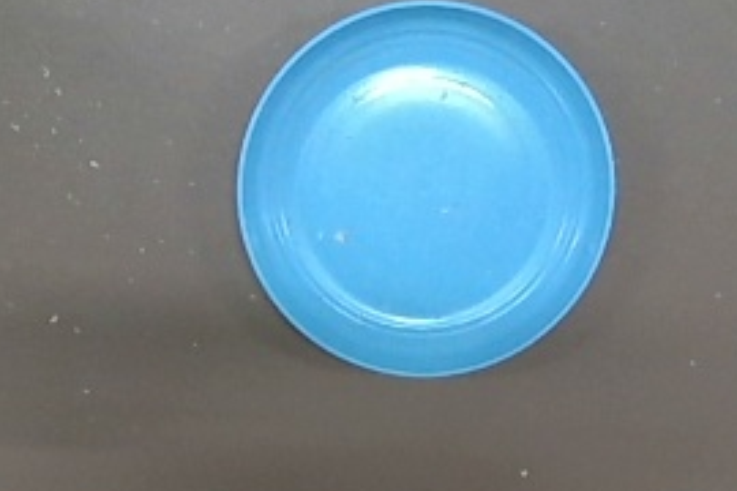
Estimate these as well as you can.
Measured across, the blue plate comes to 20 centimeters.
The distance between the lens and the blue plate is 57 centimeters.
